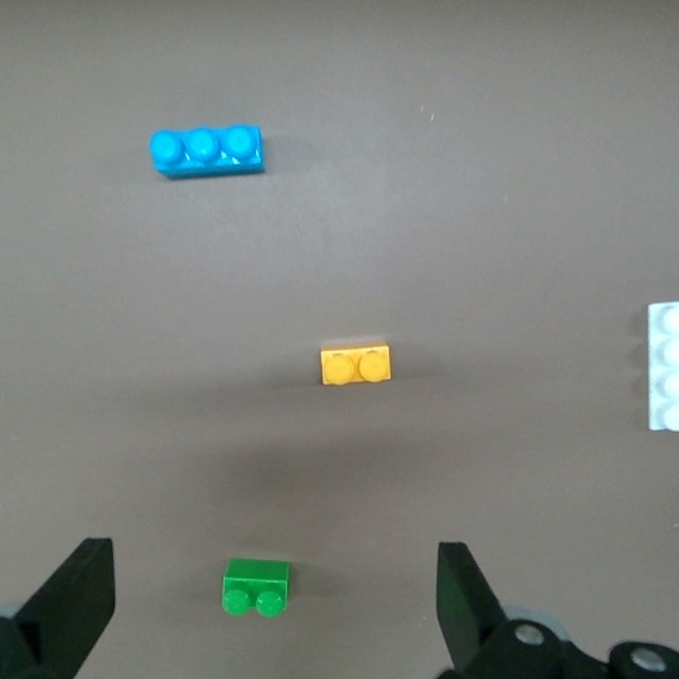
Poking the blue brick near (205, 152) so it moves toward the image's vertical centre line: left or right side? left
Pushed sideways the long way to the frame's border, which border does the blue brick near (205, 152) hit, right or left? right
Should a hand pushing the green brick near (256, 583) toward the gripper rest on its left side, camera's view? yes
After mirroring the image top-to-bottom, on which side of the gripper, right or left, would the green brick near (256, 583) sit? left
